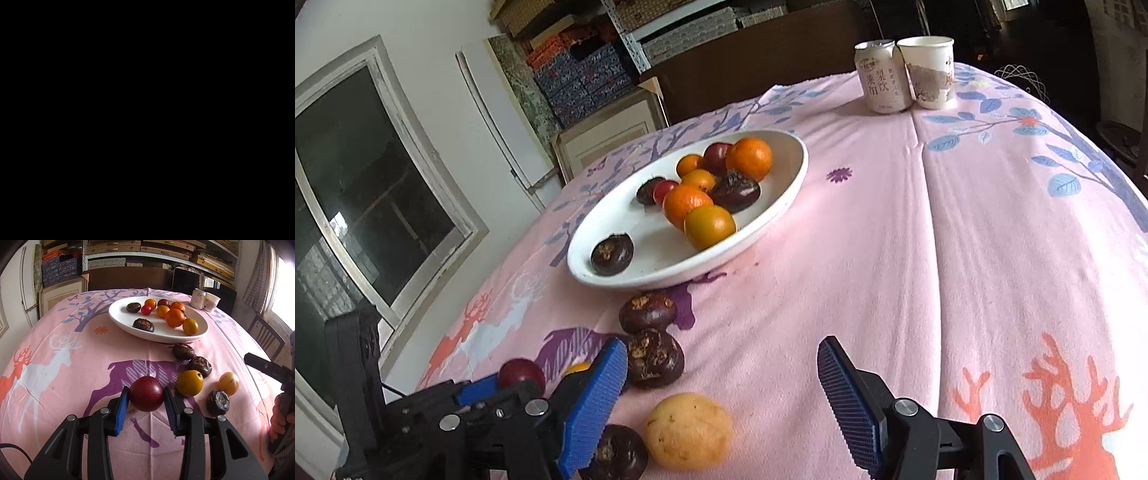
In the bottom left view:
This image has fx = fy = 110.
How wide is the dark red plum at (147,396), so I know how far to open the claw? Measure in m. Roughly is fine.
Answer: 0.03
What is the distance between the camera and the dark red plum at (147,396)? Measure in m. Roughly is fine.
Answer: 0.10
